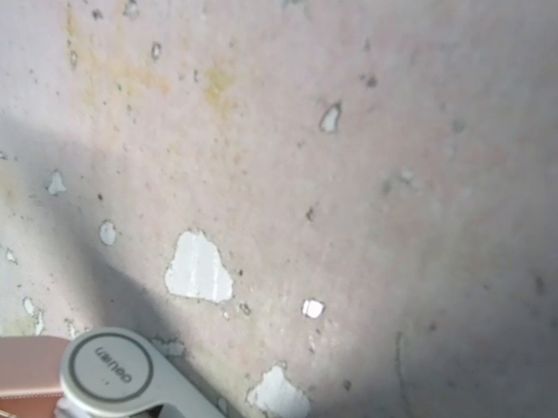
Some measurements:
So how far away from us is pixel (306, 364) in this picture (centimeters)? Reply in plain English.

From the look of it, pixel (306, 364) is 8.5 cm from the camera.

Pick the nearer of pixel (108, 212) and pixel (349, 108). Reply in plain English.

Of pixel (349, 108) and pixel (108, 212), the one nearer the lens is pixel (349, 108).

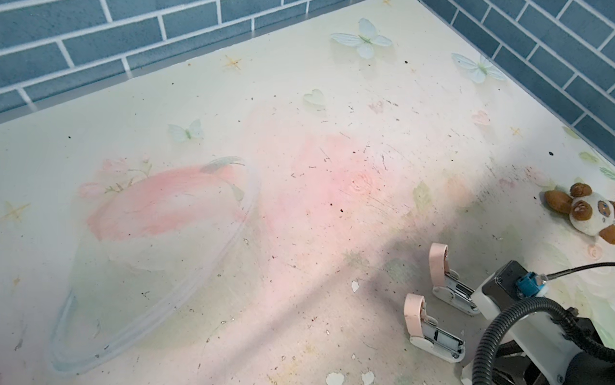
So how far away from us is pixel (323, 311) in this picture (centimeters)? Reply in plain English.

From the look of it, pixel (323, 311) is 34.9 cm from the camera.

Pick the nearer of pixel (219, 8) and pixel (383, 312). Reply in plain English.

Of pixel (383, 312) and pixel (219, 8), the one nearer the lens is pixel (383, 312).

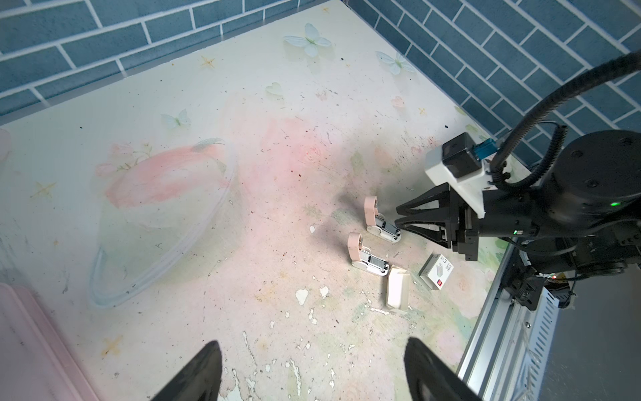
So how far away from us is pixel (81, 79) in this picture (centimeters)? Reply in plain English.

From the look of it, pixel (81, 79) is 37.8 cm from the camera.

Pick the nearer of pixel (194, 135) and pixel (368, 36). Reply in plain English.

Of pixel (368, 36) and pixel (194, 135), the one nearer the lens is pixel (194, 135).

